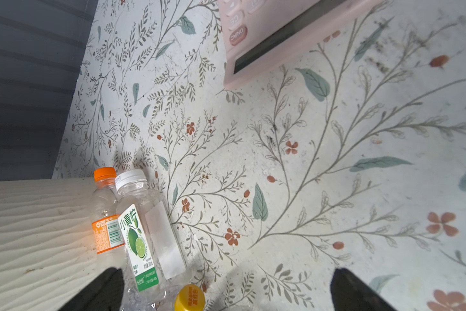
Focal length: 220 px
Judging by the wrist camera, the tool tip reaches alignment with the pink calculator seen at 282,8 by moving up.
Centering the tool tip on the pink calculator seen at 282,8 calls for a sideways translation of 0.043 m right.
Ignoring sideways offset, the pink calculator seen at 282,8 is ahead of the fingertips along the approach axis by 0.125 m.
